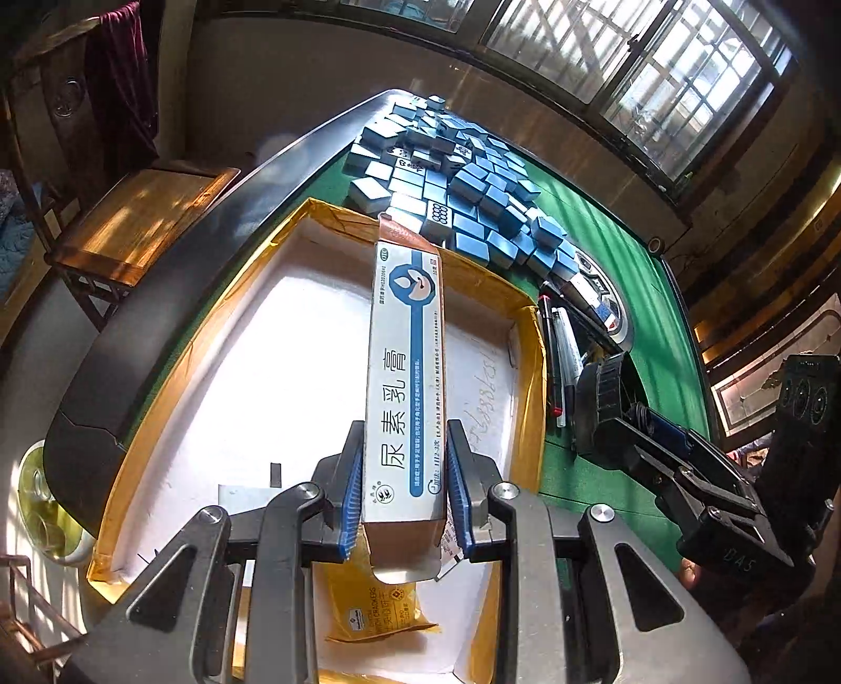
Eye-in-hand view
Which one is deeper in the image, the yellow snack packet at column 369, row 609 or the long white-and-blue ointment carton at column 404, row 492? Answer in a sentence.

Of the long white-and-blue ointment carton at column 404, row 492 and the yellow snack packet at column 369, row 609, the more distant from the viewpoint is the yellow snack packet.

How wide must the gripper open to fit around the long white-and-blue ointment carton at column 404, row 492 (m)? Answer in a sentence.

A gripper closing on the long white-and-blue ointment carton at column 404, row 492 needs an opening of about 0.026 meters.

